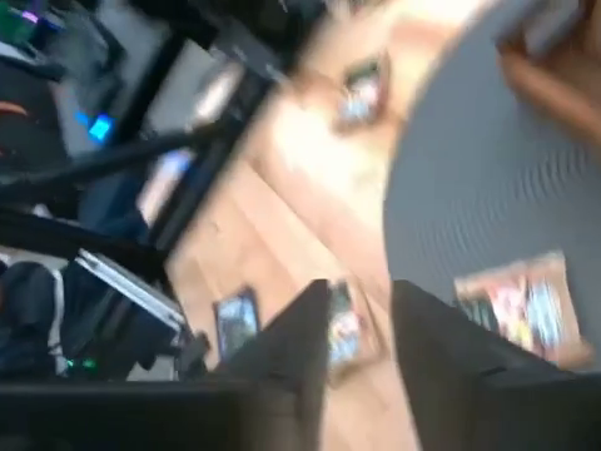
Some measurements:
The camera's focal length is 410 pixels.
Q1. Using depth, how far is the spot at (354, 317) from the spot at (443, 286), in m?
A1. 0.078 metres.

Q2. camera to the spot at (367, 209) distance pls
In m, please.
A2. 0.360 metres.

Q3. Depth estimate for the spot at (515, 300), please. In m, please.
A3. 0.249 metres.

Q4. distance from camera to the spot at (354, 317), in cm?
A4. 32.7 centimetres.

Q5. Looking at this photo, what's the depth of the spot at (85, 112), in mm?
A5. 765 millimetres.

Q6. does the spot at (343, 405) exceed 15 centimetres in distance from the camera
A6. Yes.

